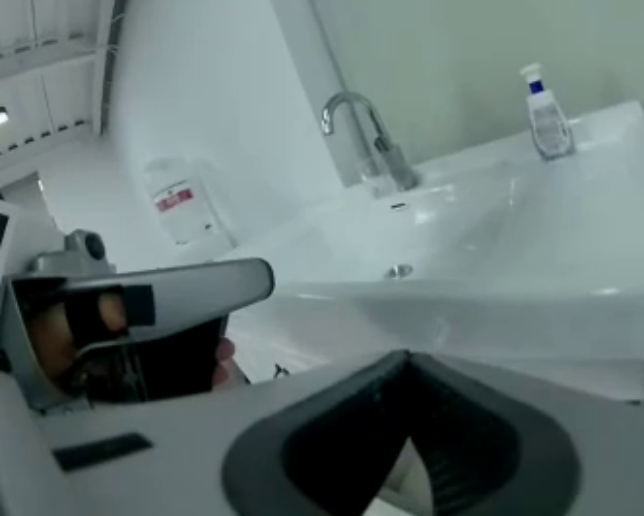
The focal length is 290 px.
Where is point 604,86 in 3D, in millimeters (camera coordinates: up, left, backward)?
(366, -584, -364)

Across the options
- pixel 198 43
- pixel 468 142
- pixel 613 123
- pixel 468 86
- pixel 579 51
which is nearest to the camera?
pixel 613 123

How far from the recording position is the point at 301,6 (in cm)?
78.8

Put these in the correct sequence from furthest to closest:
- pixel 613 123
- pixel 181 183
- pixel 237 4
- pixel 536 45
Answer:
pixel 181 183, pixel 237 4, pixel 536 45, pixel 613 123

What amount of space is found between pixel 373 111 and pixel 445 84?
25.0 centimetres

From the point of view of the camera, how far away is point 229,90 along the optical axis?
108.3 centimetres

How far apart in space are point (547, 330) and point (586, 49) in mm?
688

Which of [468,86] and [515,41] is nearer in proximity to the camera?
[515,41]

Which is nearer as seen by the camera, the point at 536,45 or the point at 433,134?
the point at 536,45

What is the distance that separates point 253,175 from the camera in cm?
123.3

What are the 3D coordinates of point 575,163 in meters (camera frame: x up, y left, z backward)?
(0.132, -0.362, -0.305)

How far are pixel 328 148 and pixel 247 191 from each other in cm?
58.6

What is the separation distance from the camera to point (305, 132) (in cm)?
89.4

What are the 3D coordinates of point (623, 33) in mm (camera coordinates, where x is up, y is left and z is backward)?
(461, -586, -277)

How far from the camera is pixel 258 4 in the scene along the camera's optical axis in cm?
77.5

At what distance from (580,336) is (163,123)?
217.2 cm

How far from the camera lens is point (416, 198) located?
585 mm

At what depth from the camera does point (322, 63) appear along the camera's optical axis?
83.9cm

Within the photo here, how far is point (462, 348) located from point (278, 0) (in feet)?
3.48

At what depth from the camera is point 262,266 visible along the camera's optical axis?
175 mm

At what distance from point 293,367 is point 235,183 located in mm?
1053

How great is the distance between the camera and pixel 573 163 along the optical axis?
0.31 m

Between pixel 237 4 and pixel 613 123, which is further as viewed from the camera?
pixel 237 4
